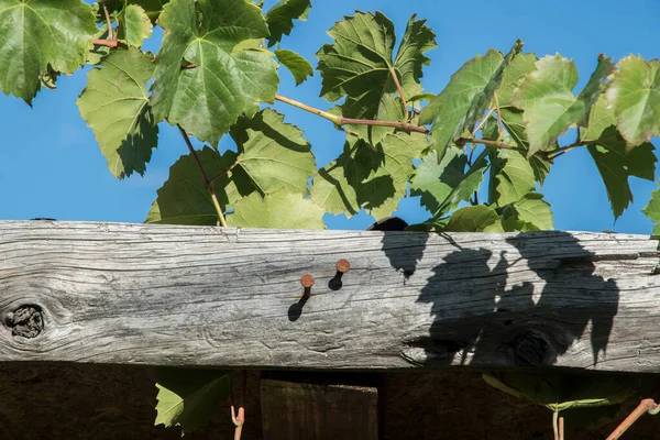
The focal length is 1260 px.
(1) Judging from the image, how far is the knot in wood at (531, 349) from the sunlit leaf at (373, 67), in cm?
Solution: 41.1 cm
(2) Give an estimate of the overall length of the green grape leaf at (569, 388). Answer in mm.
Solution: 154 mm
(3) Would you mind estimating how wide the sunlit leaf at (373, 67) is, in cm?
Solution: 11.5 cm
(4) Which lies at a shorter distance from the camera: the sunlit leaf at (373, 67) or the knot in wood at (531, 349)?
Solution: the knot in wood
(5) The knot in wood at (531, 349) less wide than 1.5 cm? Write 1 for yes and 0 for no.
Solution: 0
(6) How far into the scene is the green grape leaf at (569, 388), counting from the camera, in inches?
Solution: 45.9 in
